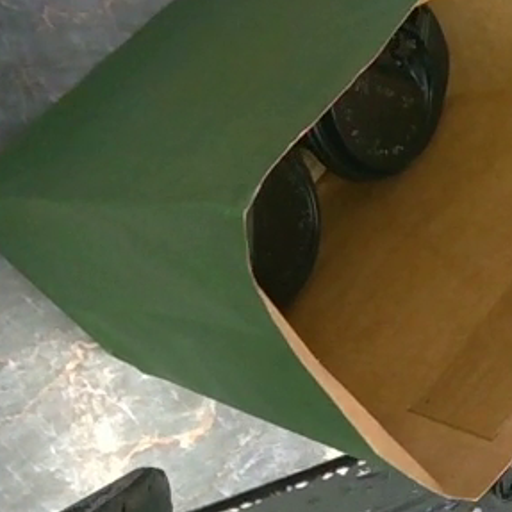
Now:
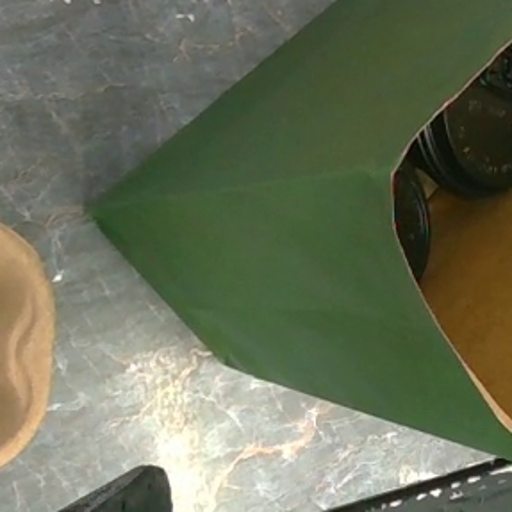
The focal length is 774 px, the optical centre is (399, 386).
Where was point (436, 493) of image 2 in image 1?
[342, 471]
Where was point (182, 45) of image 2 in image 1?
[45, 13]
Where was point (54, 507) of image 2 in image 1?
out of view
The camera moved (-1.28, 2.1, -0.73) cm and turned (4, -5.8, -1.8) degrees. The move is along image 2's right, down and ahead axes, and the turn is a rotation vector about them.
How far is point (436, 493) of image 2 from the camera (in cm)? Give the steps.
Match in image 1: (342, 471)
Lens distortion: small
With the camera's turn undone = (342, 471) rotated by (-4, 5.8, 1.8) degrees = (417, 525)
Shift in y = 525 − 493 = 32 px
Pixels from centre = 525 − 386 = 139 px
Depth = (focal length × move down − pixels from centre × move ahead) / shift = (774 × 2.1 − 139 × (-0.73)) / 32 = (1625.4 − (-101.47)) / 32 = 1726.87 / 32 = 54.0 cm
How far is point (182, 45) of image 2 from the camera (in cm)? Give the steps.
Match in image 1: (45, 13)
Lens distortion: small
With the camera's turn undone = (45, 13) rotated by (-4, 5.8, 1.8) degrees = (155, 81)
Shift in y = 81 − 45 = 36 px
Pixels from centre = 81 − 386 = -305 px
Depth = (focal length × move down − pixels from centre × move ahead) / shift = (774 × 2.1 − (-305) × (-0.73)) / 36 = (1625.4 − 222.65) / 36 = 1402.75 / 36 = 39.0 cm
